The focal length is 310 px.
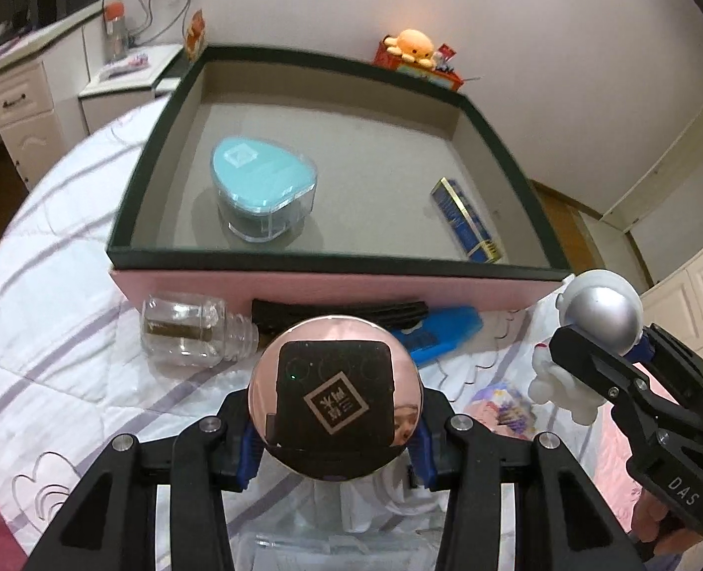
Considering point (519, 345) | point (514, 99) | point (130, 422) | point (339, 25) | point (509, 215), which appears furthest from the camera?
point (514, 99)

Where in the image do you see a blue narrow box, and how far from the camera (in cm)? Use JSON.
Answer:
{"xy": [464, 221], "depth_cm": 21.7}

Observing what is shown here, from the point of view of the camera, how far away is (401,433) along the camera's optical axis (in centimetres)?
7.7

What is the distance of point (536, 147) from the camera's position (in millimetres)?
1553

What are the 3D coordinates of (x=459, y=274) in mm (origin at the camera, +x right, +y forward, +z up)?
(55, 148, 6)

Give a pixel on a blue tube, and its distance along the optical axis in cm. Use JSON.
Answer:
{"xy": [444, 329], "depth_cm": 17.7}

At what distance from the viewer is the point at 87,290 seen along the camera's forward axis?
0.419 feet

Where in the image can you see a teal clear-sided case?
[262,189]

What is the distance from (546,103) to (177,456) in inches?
77.74

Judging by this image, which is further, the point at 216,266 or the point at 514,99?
the point at 514,99

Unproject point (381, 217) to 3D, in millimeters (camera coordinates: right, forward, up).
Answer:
(21, 216, 48)

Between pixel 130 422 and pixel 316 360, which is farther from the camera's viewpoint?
pixel 130 422

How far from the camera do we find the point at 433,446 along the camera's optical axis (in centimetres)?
7.1

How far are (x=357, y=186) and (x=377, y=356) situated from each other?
170 mm

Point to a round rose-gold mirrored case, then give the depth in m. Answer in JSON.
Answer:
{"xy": [335, 397], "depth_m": 0.078}

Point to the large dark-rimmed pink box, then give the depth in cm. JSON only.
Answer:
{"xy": [340, 261], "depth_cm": 12.6}

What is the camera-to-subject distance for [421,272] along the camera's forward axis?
141 mm

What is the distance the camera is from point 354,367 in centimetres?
8.1

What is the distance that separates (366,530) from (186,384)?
11.8 centimetres

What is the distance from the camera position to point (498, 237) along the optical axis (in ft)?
0.813

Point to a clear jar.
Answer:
[184, 324]

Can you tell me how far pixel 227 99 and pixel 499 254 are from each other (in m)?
0.272

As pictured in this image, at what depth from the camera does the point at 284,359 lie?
0.081 metres
